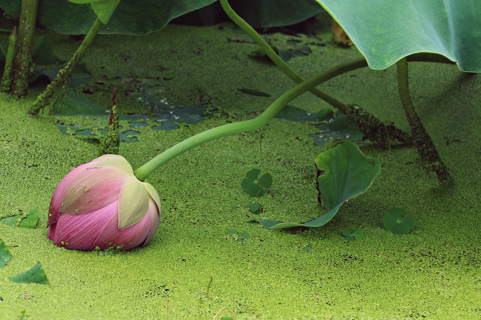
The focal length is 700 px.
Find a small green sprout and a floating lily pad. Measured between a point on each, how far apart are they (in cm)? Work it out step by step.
Small green sprout: at (398, 221), depth ≈ 69.4 cm
Floating lily pad: at (338, 181), depth ≈ 70.9 cm
Difference in the image plane ≈ 7.0 cm
Depth difference = 70.9 - 69.4 = 1.5 cm
Distance = sqrt(difference in the image plane^2 + depth difference^2) = sqrt(7.0^2 + 1.5^2) = 7.2 cm
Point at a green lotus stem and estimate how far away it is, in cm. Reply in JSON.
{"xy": [247, 123], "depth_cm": 69.6}
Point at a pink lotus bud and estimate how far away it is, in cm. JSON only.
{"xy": [103, 207], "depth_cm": 59.5}
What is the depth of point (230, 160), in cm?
83.5
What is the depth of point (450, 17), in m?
0.627
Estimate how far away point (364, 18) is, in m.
0.606
